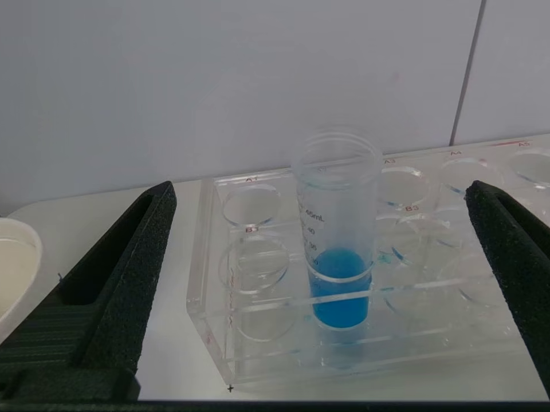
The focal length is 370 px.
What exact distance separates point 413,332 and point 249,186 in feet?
0.559

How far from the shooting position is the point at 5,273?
0.171m

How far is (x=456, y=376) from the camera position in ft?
0.618

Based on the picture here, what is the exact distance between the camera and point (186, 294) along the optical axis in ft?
0.827

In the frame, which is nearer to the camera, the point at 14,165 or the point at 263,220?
the point at 263,220

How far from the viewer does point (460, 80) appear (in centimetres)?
26.9

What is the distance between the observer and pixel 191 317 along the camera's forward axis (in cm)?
23.5

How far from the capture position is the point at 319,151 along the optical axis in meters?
0.308

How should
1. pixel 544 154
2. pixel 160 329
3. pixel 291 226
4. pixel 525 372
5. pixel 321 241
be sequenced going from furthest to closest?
pixel 544 154 > pixel 291 226 > pixel 160 329 > pixel 525 372 > pixel 321 241

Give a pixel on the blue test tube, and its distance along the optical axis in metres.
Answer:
(337,240), 0.138 metres

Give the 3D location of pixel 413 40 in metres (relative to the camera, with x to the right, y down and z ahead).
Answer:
(0.095, -0.113, 0.247)

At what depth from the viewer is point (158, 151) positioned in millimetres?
309

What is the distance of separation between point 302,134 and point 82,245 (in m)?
0.196

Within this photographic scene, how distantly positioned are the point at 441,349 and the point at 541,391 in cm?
4.9

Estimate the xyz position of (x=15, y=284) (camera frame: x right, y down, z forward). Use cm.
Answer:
(-11.5, 3.5, 16.8)

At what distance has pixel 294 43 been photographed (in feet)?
0.814

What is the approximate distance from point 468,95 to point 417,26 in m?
0.075

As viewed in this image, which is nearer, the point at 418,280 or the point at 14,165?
the point at 418,280
